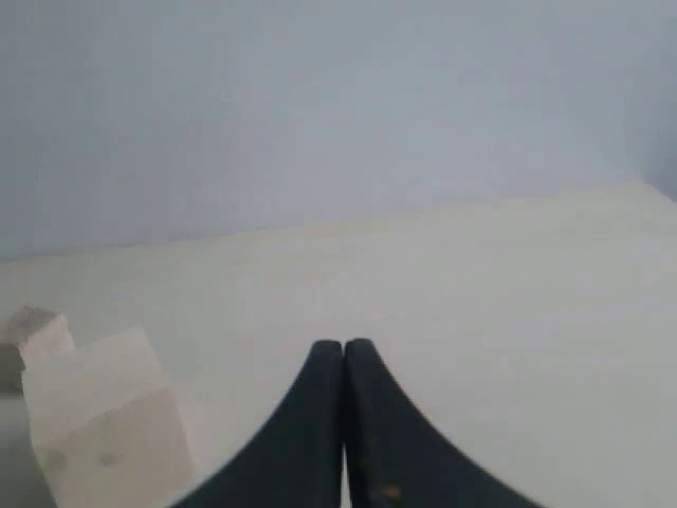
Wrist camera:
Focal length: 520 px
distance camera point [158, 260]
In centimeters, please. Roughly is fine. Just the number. 66
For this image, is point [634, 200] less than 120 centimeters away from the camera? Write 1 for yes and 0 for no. 1
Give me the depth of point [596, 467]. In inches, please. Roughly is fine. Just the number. 13
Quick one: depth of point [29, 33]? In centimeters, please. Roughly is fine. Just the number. 59
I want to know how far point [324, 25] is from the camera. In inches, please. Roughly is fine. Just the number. 24
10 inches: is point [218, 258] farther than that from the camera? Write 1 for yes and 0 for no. 1
